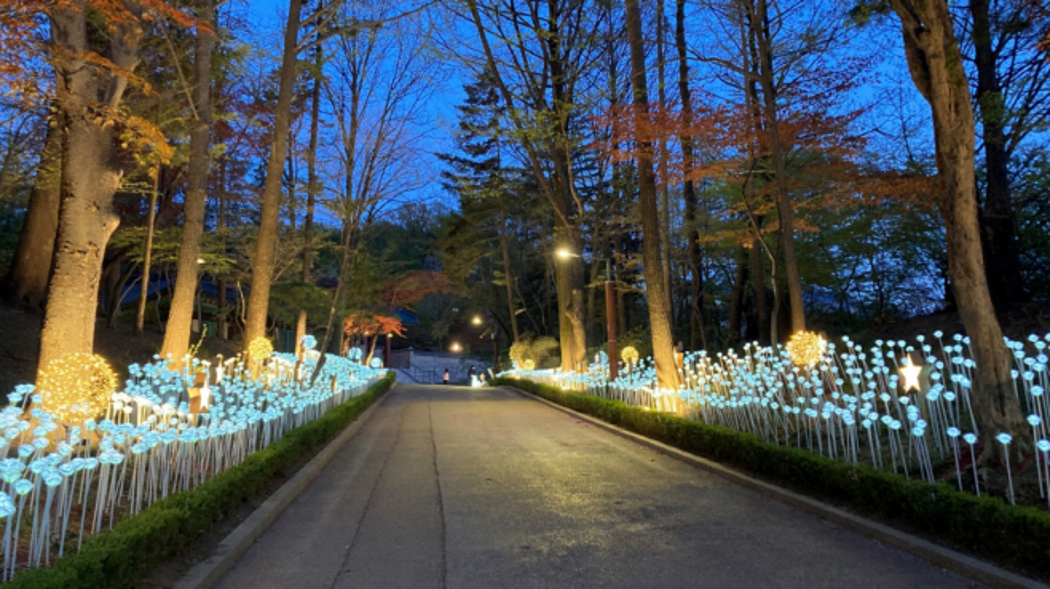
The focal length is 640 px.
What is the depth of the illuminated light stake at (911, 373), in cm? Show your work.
Edge pixels: (908, 355), (908, 391)
Physical size ~ 35.6 cm
Size in the image = 391 - 355 = 36 px
Distance from the camera = focal length * physical size / size in the image = 640 * 35.6 / 36 = 632.9 cm
